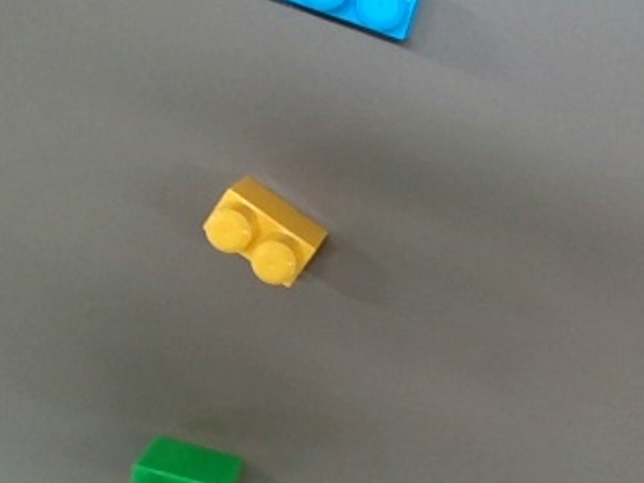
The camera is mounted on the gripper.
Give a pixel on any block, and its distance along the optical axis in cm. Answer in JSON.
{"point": [263, 235], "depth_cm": 47.4}
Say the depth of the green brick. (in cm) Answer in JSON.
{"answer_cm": 54.4}
